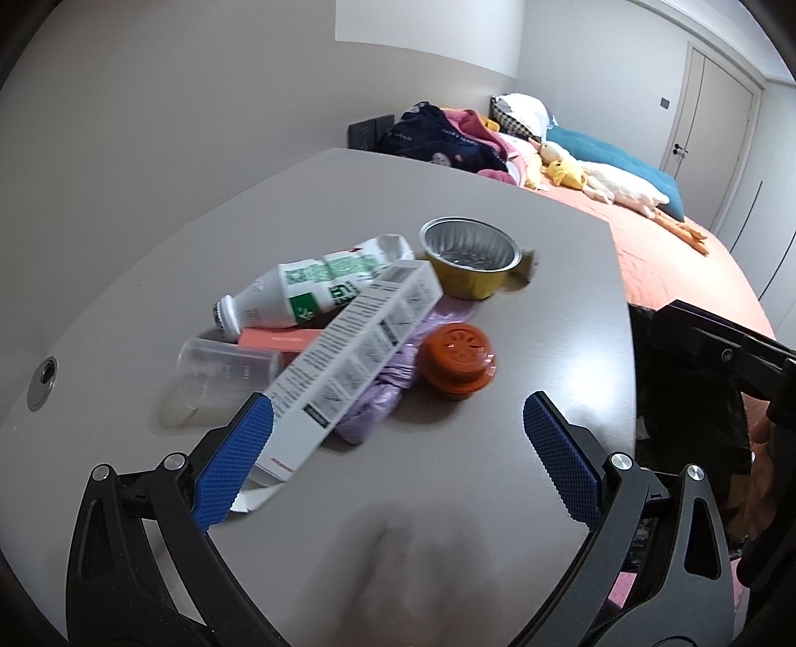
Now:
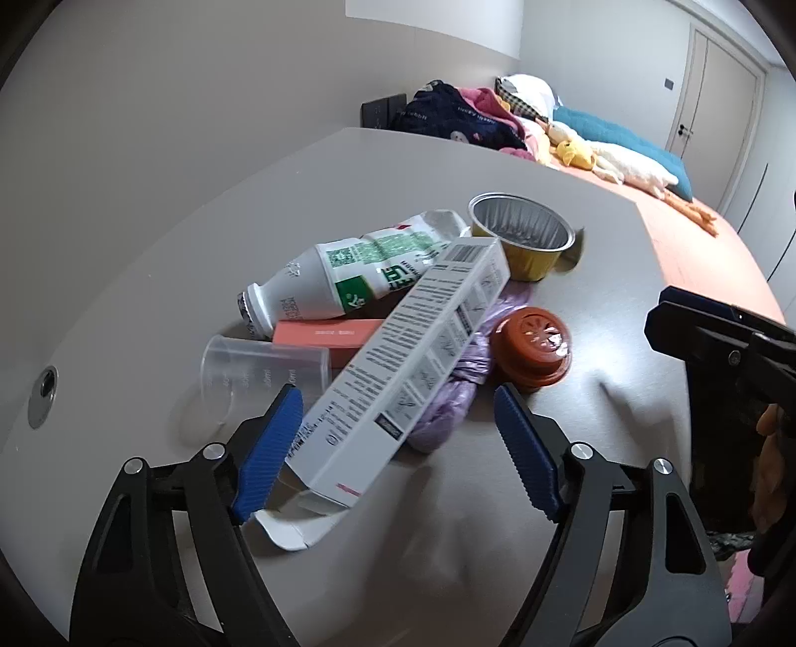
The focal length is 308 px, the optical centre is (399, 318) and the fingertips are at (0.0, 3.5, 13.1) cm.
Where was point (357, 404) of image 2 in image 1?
[291, 395]
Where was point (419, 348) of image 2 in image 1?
[343, 353]
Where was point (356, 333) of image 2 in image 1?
[304, 340]
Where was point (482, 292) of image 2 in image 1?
[409, 309]
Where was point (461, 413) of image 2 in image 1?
[382, 411]
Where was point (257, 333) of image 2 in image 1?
[227, 336]
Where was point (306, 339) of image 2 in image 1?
[264, 343]
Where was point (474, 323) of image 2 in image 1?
[401, 335]
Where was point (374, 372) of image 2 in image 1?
[307, 370]
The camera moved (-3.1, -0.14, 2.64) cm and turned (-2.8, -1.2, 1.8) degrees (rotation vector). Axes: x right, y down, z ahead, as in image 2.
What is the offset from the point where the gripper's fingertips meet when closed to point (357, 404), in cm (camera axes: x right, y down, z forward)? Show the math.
Match in image 1: (291, 395)
Lens distortion: too large to triangulate
Depth ≈ 11.1 cm
Right of the camera = (x - centre x) × depth / focal length = (357 - 399) × 11.1 / 308 = -1.5 cm
Down from the camera = (y - centre y) × depth / focal length = (404 - 318) × 11.1 / 308 = 3.1 cm
Offset = (right, down, depth) - fingertips = (-1.5, 3.1, 11.1) - (0.0, 3.5, 13.1) = (-1.5, -0.4, -2.0) cm
Would closing now pinch that exact spot? yes
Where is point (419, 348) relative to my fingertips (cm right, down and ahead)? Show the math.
Match in image 1: (343, 353)
Lens distortion: small
Without the rotation = (343, 353) rotated by (2.8, 1.2, -1.8) degrees = (351, 339)
Parallax in x = 351 - 419 = -68 px
Pixels from centre = 351 - 399 = -48 px
Depth = (focal length × move right - pixels from centre × move ahead) / parallax = (308 × (-3.1) - (-48) × 2.64) / (-68) = (-954.8 - (-126.72)) / (-68) = -828.08 / (-68) = 12.2 cm
Right of the camera = (x - centre x) × depth / focal length = (419 - 399) × 12.2 / 308 = 0.8 cm
Down from the camera = (y - centre y) × depth / focal length = (348 - 318) × 12.2 / 308 = 1.2 cm
Offset = (right, down, depth) - fingertips = (0.8, 1.2, 12.2) - (0.0, 3.5, 13.1) = (0.8, -2.3, -0.9) cm
Would closing now pinch that exact spot? no
